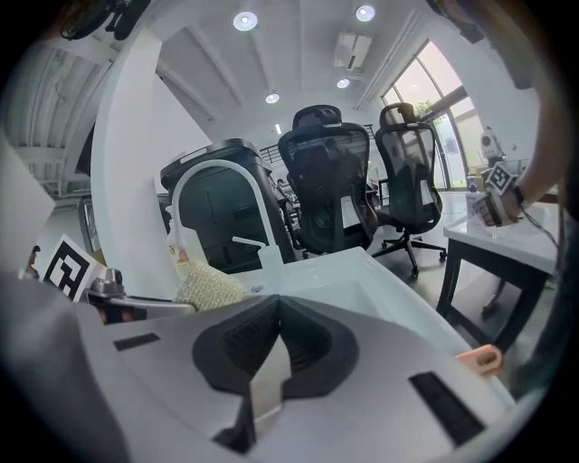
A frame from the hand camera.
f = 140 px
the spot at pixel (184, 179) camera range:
0.25 m
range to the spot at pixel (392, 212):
0.77 m
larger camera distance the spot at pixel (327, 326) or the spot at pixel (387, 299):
The spot at pixel (387, 299)
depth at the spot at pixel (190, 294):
0.15 m
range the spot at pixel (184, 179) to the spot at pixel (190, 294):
0.24 m
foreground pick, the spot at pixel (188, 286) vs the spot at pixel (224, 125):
The spot at pixel (188, 286)
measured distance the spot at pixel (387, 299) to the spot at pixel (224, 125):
6.28 m
